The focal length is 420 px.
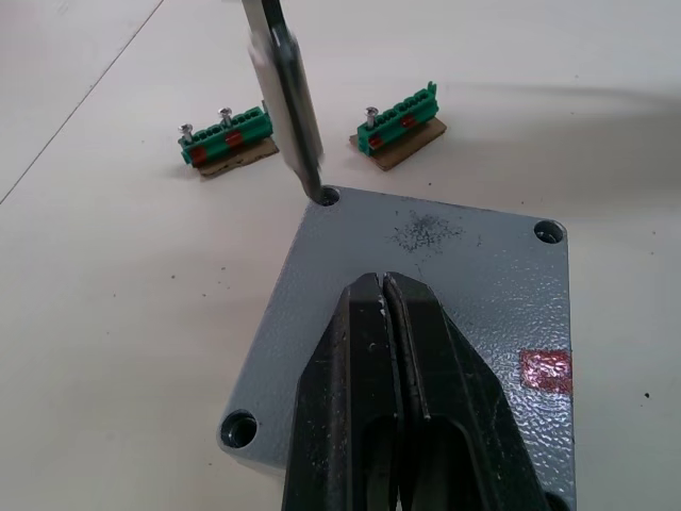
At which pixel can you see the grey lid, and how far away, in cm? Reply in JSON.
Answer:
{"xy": [468, 257], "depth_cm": 10.9}

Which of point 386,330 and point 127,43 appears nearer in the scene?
point 386,330

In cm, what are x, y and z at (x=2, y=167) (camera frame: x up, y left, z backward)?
(4.8, 19.0, -23.3)

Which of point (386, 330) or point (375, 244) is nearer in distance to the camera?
point (386, 330)

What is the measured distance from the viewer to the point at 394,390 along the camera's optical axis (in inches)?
2.47

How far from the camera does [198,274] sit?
7.23 inches

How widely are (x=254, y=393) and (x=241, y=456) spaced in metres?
0.013

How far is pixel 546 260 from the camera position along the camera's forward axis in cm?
10.7

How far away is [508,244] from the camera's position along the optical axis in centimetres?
11.0

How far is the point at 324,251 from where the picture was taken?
11.3cm

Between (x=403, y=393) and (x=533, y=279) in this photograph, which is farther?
(x=533, y=279)

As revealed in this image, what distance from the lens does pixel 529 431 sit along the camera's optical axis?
8.3 centimetres

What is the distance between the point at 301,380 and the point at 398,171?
0.158 meters

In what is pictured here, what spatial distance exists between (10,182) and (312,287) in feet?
0.707

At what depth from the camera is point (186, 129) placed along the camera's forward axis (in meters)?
0.201

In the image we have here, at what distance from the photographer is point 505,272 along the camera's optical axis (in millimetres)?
106

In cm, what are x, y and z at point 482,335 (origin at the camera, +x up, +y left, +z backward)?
(-1.9, -3.3, -9.6)
